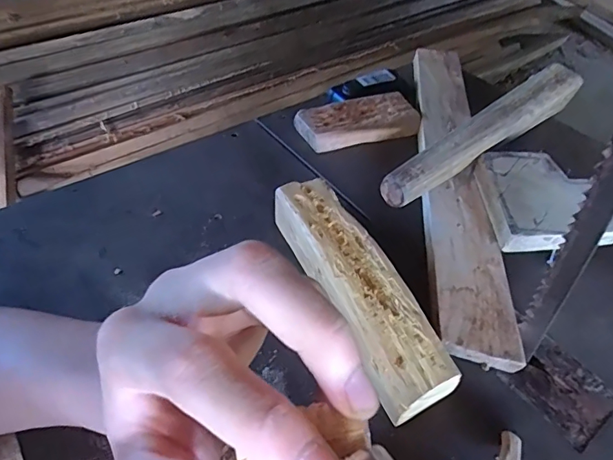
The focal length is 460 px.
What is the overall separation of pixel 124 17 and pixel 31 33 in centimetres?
22.5

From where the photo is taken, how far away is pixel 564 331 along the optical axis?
14.29 inches

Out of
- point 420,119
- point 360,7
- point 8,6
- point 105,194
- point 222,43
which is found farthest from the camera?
point 360,7

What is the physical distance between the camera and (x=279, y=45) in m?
1.43

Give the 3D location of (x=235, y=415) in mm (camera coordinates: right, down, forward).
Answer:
(-16, 43, 105)

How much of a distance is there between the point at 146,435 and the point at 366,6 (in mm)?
1586

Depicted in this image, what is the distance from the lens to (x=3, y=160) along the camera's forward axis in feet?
3.60

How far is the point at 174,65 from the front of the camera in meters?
1.28

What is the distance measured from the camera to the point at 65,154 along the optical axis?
117.0cm

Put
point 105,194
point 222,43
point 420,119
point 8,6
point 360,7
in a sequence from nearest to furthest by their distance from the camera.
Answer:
point 105,194 < point 420,119 < point 8,6 < point 222,43 < point 360,7

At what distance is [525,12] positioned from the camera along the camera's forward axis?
181.0cm

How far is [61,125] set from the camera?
1143 millimetres

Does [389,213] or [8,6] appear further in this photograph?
[8,6]

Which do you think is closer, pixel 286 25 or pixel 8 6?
pixel 8 6

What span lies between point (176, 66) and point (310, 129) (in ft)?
3.06

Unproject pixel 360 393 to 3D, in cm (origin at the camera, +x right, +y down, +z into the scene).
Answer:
(1.4, 4.2, 11.8)

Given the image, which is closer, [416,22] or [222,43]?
[222,43]

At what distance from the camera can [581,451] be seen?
0.31 m

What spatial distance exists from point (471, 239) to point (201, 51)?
45.12 inches

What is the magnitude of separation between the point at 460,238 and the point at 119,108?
106.7 cm

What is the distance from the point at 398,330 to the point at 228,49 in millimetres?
1224

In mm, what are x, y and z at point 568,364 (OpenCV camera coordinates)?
(199, 102, 348)

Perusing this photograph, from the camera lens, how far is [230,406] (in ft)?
0.35
